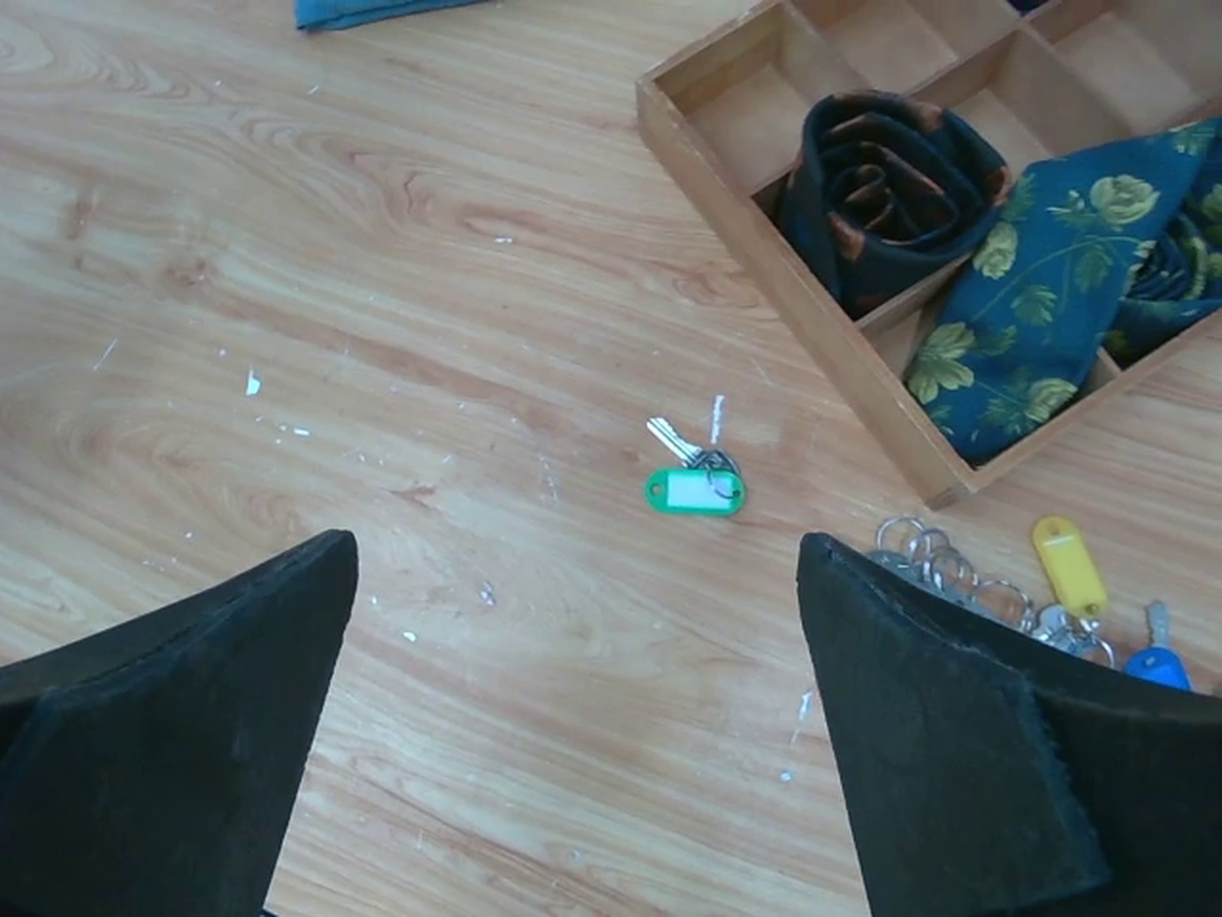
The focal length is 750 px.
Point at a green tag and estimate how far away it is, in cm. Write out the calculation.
Position in the image: (694, 491)
Opposite edges: (644, 489), (745, 494)
Size in pixels = √((745 − 644)² + (494 − 489)²) = 101 px
Physical size ≈ 5.0 cm
Depth = focal length × physical size ÷ size in pixels = 750 × 5.0 ÷ 101 = 37.1 cm
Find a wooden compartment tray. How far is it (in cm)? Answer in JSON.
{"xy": [1058, 81], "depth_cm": 36.5}
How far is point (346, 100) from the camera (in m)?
0.449
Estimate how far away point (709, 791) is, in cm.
33.6
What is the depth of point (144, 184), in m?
0.447
